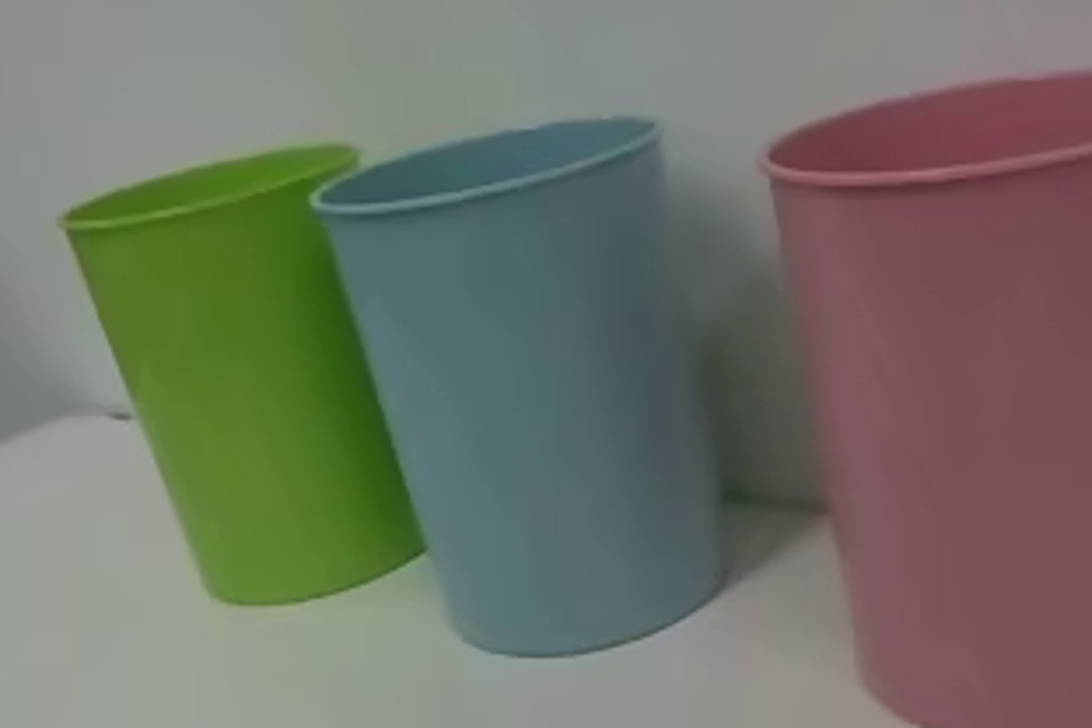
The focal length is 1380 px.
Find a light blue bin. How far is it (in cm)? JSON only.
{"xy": [530, 362], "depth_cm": 59.3}
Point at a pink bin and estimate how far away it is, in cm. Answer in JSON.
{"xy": [1009, 348], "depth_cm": 45.6}
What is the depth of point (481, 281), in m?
0.575
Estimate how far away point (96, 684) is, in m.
0.715
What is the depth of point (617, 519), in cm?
63.2
